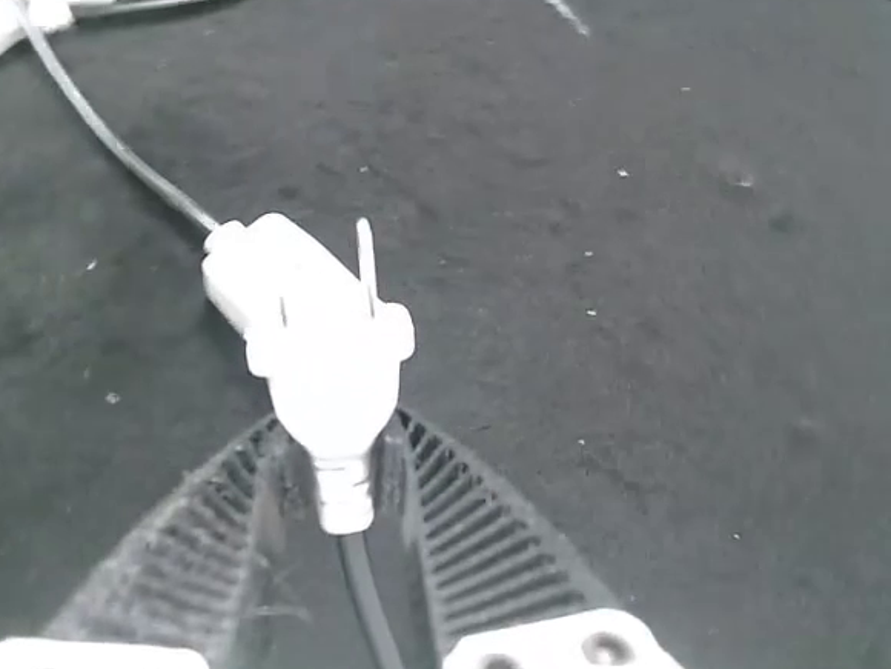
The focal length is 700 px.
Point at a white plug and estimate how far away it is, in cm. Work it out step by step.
Pixel: (329, 346)
Edges: (269, 390), (410, 320)
Size in pixels = √((410 - 269)² + (390 - 320)²) = 157 px
True size ≈ 2.6 cm
Depth = focal length · true size / size in pixels = 700 · 2.6 / 157 = 11.6 cm
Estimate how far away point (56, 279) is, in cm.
19.7
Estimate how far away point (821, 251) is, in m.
0.272
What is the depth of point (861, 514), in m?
0.233
